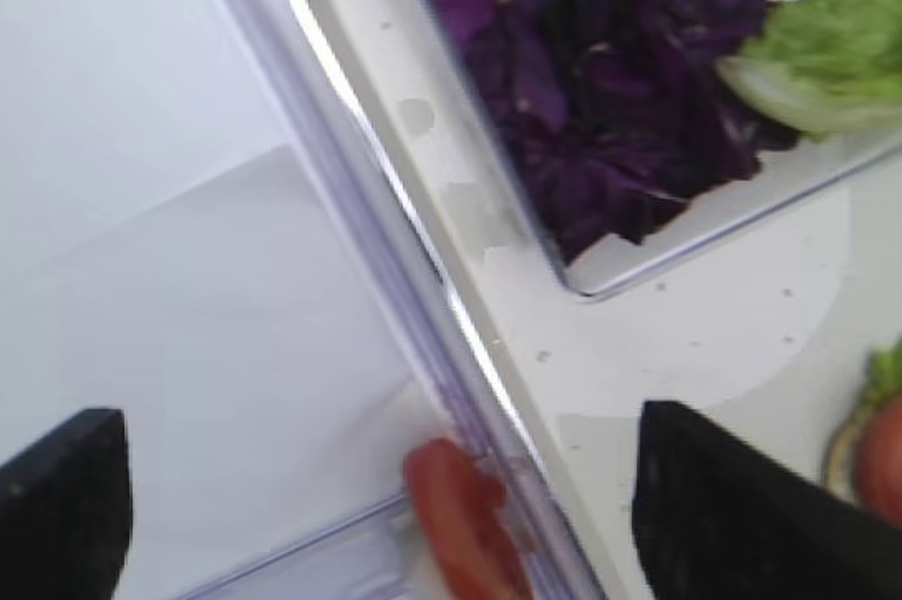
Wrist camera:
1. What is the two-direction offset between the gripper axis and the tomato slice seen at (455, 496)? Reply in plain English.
In the gripper frame, pointing the fingers straight at the tomato slice seen at (455, 496) calls for a shift of 23mm right and 79mm down.
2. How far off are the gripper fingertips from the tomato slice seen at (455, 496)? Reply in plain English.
The straight-line distance between the gripper tips and the tomato slice seen at (455, 496) is 127mm.
